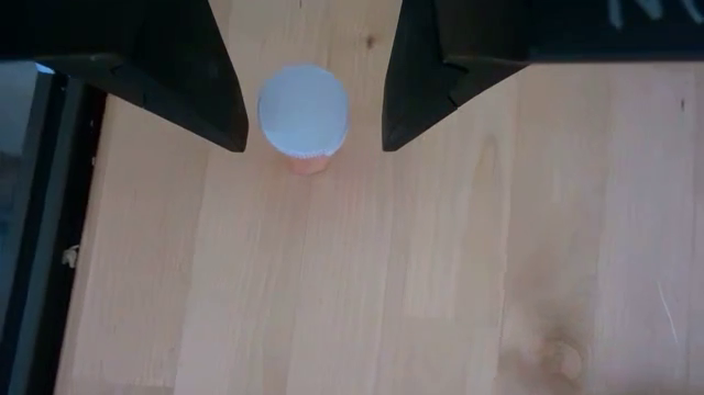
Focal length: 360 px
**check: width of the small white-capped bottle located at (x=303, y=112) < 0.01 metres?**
No.

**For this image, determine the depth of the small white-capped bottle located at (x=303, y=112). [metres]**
Approximately 0.101 metres.

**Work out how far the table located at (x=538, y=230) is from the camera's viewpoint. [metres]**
Approximately 0.169 metres.

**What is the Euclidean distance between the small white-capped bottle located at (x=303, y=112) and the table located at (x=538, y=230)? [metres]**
Approximately 0.130 metres.

